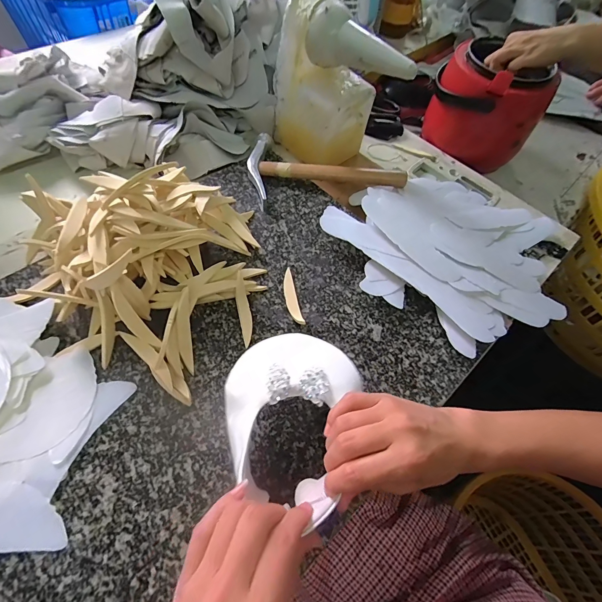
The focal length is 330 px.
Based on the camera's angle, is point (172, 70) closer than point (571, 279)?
Yes

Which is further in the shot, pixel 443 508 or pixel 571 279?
pixel 571 279

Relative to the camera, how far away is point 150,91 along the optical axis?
1.751ft

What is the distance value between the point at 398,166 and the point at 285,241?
0.282m

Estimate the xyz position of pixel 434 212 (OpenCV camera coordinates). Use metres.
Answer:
(0.192, -0.127, 0.476)

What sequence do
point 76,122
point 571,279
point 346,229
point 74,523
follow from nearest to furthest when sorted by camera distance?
point 74,523
point 346,229
point 76,122
point 571,279

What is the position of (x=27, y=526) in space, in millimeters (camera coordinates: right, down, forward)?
(-228, 188, 275)

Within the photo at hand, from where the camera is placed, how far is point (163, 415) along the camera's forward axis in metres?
0.331

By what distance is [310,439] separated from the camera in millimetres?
330

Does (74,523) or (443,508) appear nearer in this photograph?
(74,523)

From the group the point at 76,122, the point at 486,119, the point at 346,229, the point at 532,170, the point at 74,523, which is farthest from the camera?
the point at 532,170

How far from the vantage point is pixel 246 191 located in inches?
19.59

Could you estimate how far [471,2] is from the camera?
0.797 metres

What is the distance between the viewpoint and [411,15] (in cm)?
81.5

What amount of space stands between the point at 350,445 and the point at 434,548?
279 millimetres

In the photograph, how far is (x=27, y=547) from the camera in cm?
27.0

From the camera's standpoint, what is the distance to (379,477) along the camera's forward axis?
23.1cm

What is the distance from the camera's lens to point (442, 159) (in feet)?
1.959

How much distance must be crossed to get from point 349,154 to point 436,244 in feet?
0.779

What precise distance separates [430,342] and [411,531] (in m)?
0.237

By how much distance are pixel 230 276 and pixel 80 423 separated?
0.686 ft

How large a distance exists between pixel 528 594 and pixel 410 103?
830 millimetres

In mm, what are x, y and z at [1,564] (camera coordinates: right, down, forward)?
(-239, 211, 264)
